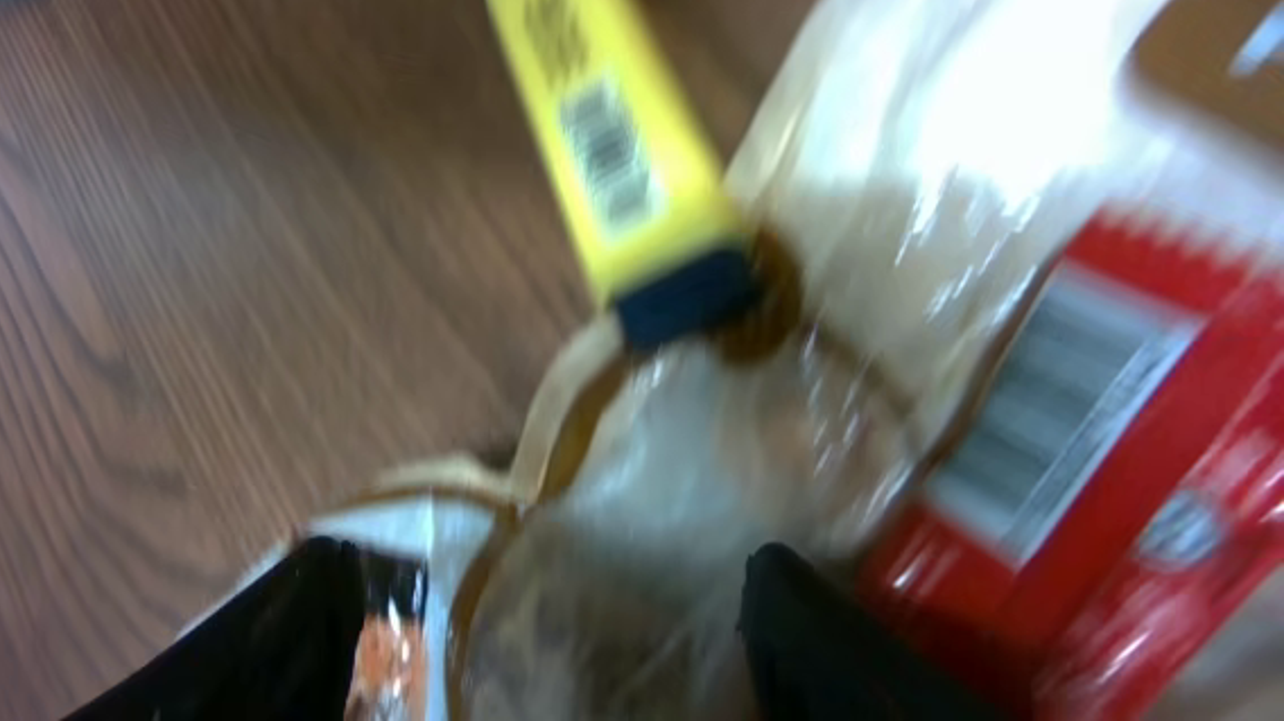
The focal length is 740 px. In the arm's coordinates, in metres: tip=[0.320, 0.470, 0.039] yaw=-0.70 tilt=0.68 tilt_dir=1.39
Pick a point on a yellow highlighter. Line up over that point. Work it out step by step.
Yellow highlighter: at (658, 227)
Spot straight below the gripper: (614, 549)
Gap right in the image ≈ 0.011 m
Gap up in the image ≈ 0.049 m
Image right, in the arm's axes = (cos(yaw), sin(yaw)) = (cos(-0.70), sin(-0.70)) = (0.765, -0.644)
Image up, in the arm's axes = (-sin(yaw), cos(yaw)) = (0.644, 0.765)
Move = gap right * image right + gap up * image up = 0.011 * (0.765, -0.644) + 0.049 * (0.644, 0.765) = (0.040, 0.030) m
Goal = tip + move = (0.320, 0.470) + (0.040, 0.030) = (0.360, 0.500) m
Length of the move = sqrt(0.040^2 + 0.030^2) = 0.050 m
Already lined up (within 0.02 m)? 0.050 >= 0.02, so no
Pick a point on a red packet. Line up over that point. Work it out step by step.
Red packet: at (1081, 550)
Spot straight below the gripper: (614, 549)
Gap right in the image ≈ 0.059 m
Gap up in the image ≈ 0.006 m
Image right, in the arm's axes = (cos(yaw), sin(yaw)) = (cos(-0.70), sin(-0.70)) = (0.765, -0.644)
Image up, in the arm's axes = (-sin(yaw), cos(yaw)) = (0.644, 0.765)
Move = gap right * image right + gap up * image up = 0.059 * (0.765, -0.644) + 0.006 * (0.644, 0.765) = (0.049, -0.033) m
Goal = tip + move = (0.320, 0.470) + (0.049, -0.033) = (0.369, 0.437) m
Length of the move = sqrt(0.049^2 + (-0.033)^2) = 0.059 m
Already lined up (within 0.02 m)? 0.059 >= 0.02, so no
